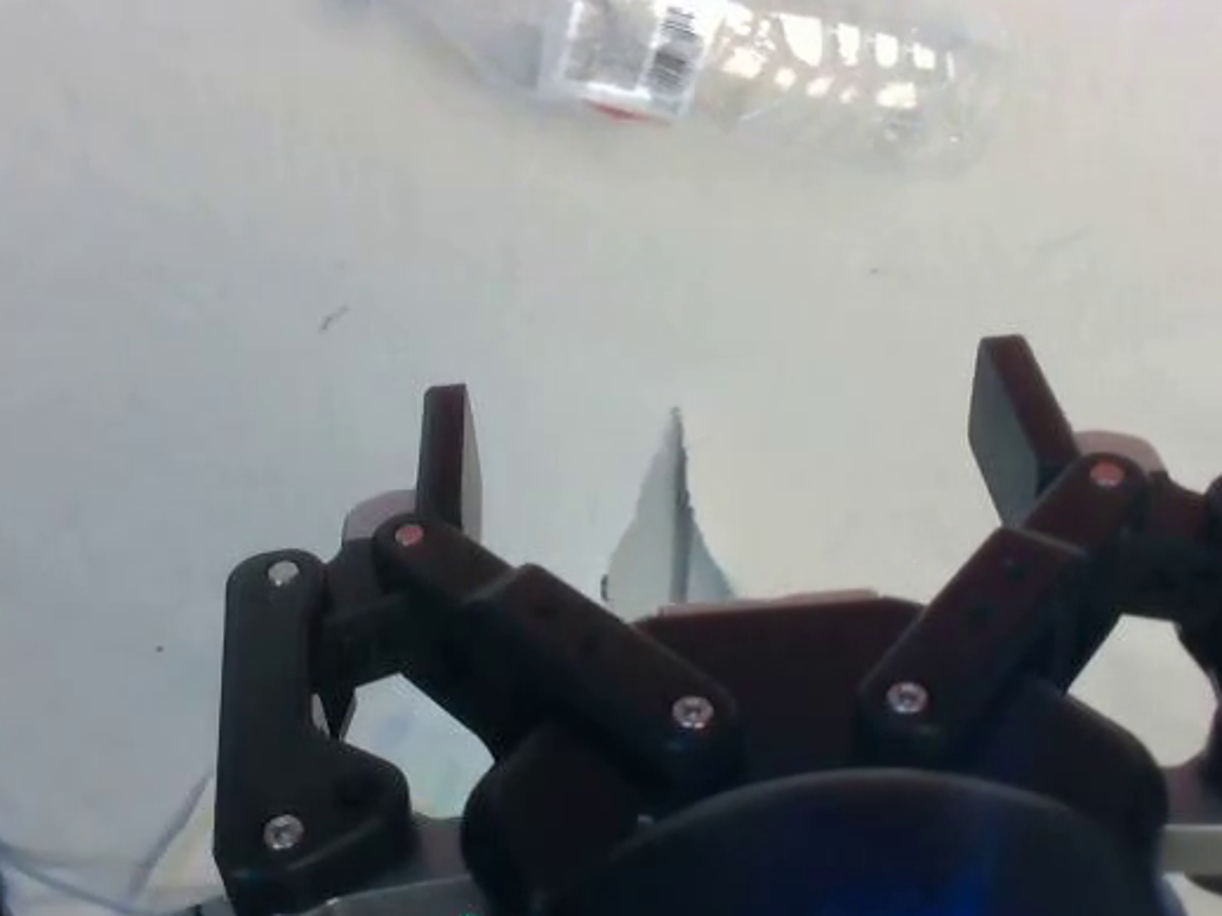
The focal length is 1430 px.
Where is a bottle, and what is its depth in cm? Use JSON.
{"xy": [865, 81], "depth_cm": 50.9}
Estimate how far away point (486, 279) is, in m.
0.59
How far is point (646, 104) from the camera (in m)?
0.49
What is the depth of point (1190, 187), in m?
0.57
